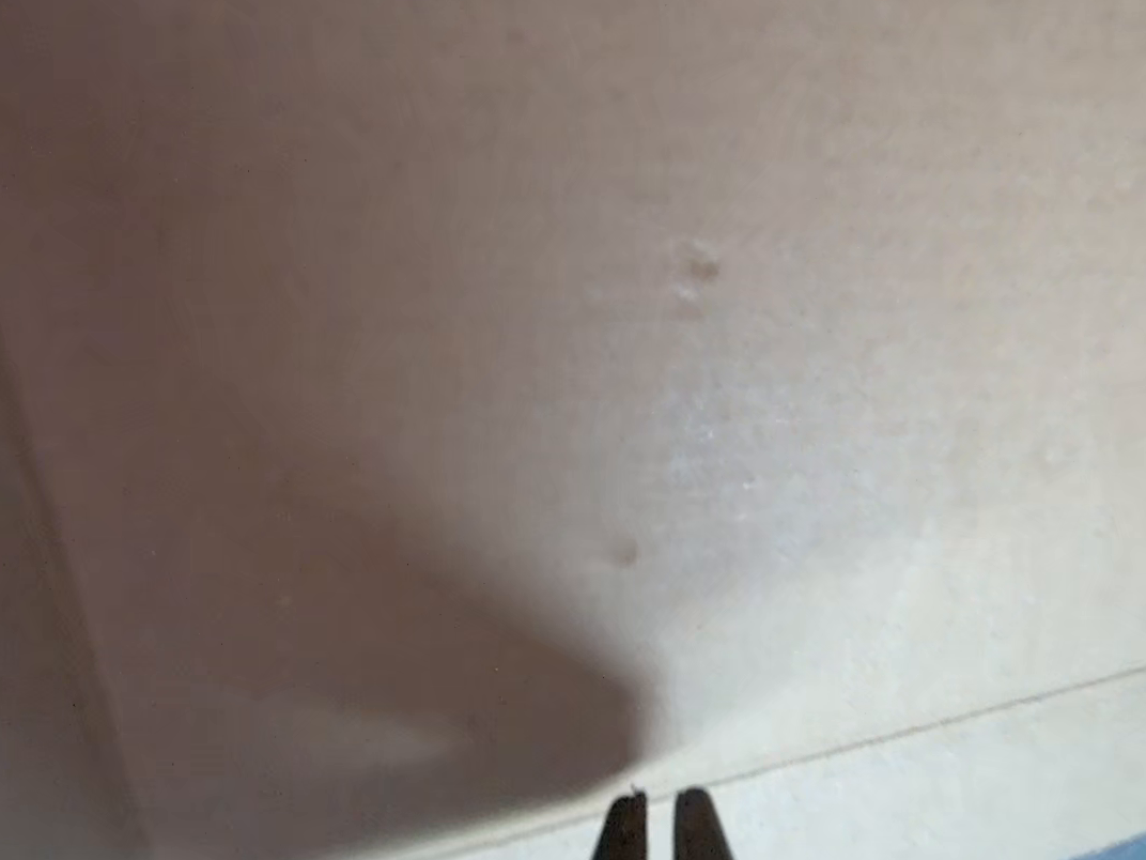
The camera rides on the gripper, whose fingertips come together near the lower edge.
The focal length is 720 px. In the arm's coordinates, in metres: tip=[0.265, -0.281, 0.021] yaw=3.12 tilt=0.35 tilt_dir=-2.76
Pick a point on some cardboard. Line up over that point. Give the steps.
Cardboard: at (659, 290)
Where the gripper would land: (625, 764)
Gap right in the image ~ 0.003 m
Gap up in the image ~ 0.066 m
Image right, in the arm's axes = (cos(yaw), sin(yaw)) = (cos(3.12), sin(3.12)) = (-1.000, 0.022)
Image up, in the arm's axes = (-sin(yaw), cos(yaw)) = (-0.022, -1.000)
Move = gap right * image right + gap up * image up = 0.003 * (-1.000, 0.022) + 0.066 * (-0.022, -1.000) = (-0.004, -0.066) m
New position = tip + move = (0.265, -0.281) + (-0.004, -0.066) = (0.261, -0.347) m
Distance to move = sqrt((-0.004)**2 + (-0.066)**2) = 0.066 m
Lined up to begin with (within 0.02 m)? 0.066 >= 0.02, so no
